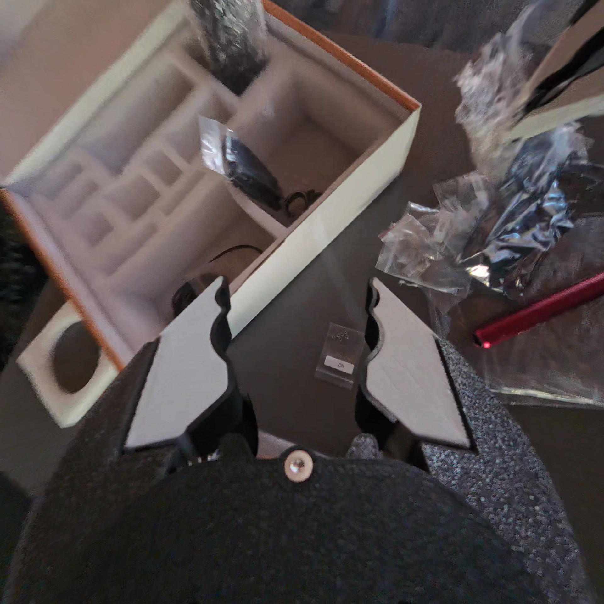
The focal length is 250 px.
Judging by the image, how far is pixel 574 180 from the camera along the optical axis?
248mm

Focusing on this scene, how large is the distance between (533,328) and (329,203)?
0.22 m

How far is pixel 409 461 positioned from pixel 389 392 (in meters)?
0.02

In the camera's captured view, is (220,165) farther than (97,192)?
No

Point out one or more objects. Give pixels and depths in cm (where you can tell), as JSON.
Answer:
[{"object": "small clear zip bag", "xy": [340, 354]}, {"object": "red metal tube", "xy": [539, 313], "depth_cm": 22.7}, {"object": "open box", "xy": [327, 209], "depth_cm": 22.2}]

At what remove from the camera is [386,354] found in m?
0.08

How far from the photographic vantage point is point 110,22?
1.009ft

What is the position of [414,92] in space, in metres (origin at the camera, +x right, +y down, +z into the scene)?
(0.130, -0.242, 0.293)

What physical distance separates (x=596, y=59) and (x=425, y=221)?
0.475 ft

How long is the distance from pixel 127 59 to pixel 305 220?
0.915 ft

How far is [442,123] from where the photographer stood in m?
0.28

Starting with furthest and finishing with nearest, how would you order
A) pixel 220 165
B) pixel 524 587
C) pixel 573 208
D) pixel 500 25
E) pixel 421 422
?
pixel 500 25 → pixel 573 208 → pixel 220 165 → pixel 421 422 → pixel 524 587

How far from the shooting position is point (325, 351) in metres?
0.27

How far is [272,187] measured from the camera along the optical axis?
25.7 centimetres

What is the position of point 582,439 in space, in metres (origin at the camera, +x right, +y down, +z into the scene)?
(0.246, 0.120, 0.222)

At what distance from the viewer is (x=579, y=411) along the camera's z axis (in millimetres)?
225

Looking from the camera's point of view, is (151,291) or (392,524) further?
(151,291)

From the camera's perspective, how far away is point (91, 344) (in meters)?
0.33
